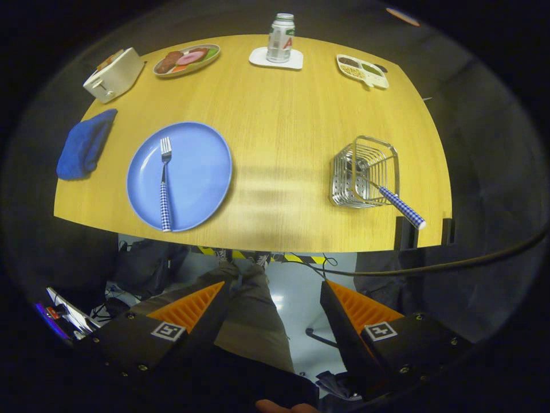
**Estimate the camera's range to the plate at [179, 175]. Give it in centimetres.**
30.5

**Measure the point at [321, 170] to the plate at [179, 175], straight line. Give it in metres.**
0.258

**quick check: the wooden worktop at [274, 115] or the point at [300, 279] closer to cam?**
wooden worktop at [274, 115]

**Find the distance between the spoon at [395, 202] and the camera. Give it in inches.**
8.4

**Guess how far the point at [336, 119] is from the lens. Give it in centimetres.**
34.2

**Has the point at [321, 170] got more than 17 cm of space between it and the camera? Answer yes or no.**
yes

